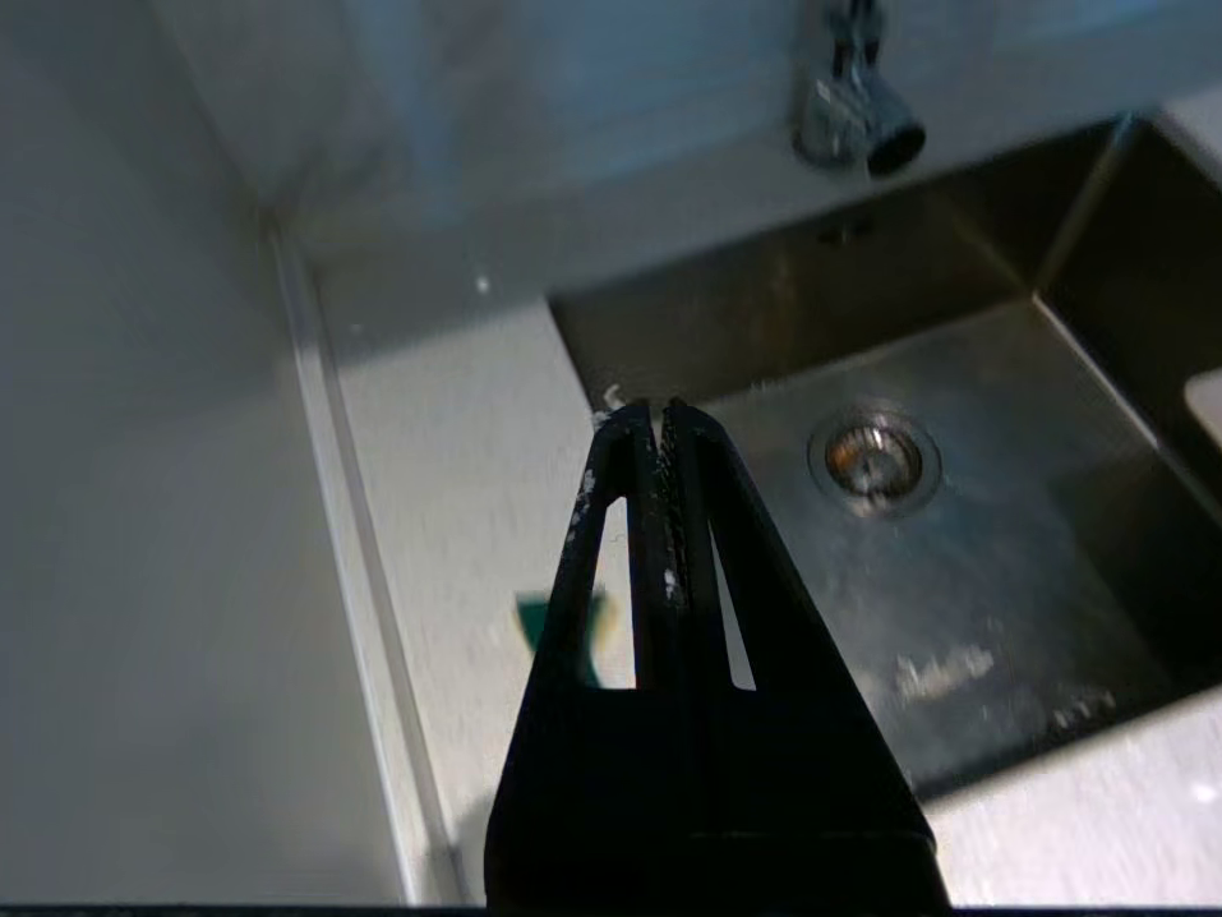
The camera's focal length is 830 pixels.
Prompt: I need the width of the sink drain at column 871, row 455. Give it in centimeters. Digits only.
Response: 10.6

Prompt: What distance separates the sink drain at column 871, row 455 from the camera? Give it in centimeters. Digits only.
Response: 72.2

